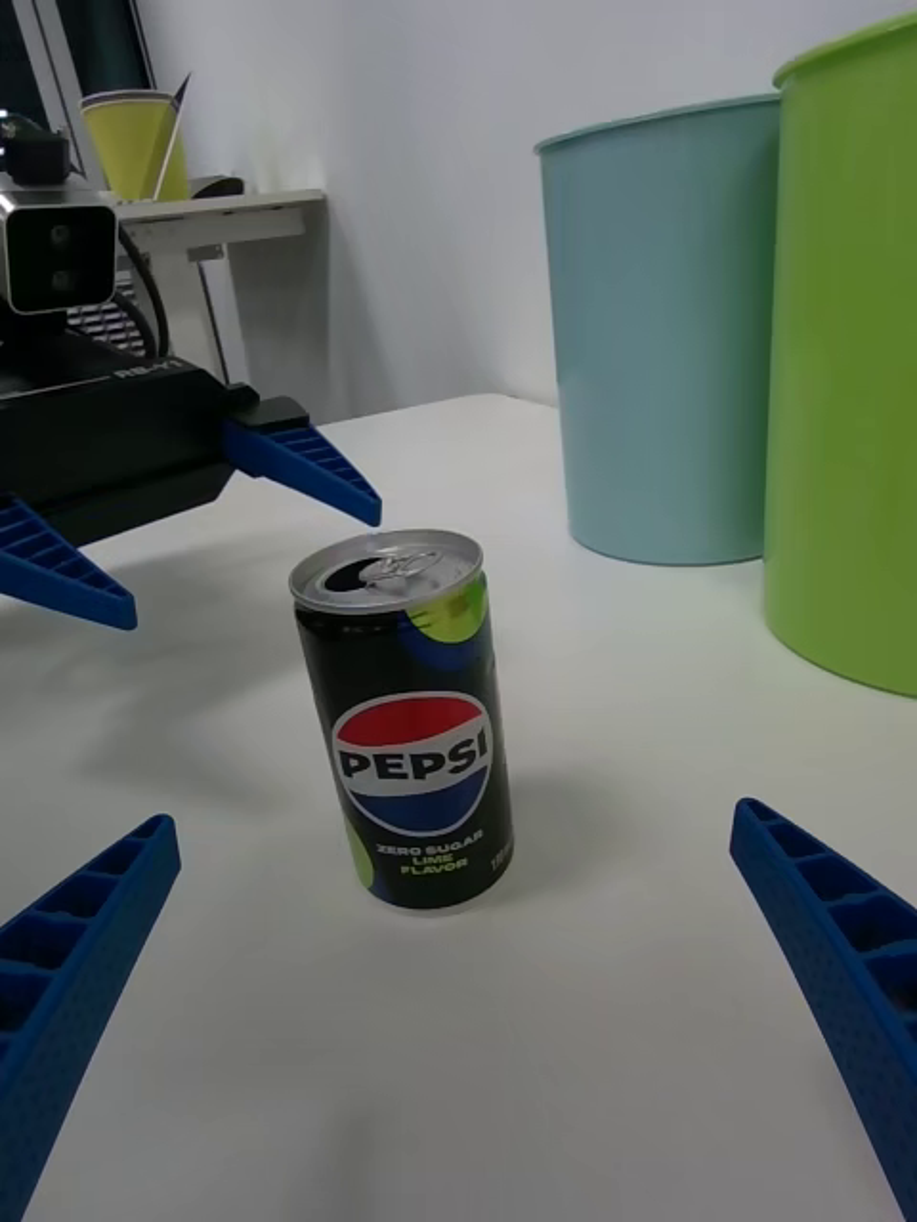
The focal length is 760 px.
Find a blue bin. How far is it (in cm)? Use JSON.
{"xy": [660, 264], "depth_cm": 35.3}
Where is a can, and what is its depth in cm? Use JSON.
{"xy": [400, 655], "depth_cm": 18.3}
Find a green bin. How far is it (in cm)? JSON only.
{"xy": [841, 443], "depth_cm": 27.5}
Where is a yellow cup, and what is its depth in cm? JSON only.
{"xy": [132, 138], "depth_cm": 156.1}
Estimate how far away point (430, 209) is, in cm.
102.7
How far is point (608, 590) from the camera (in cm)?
40.5
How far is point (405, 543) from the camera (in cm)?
21.1
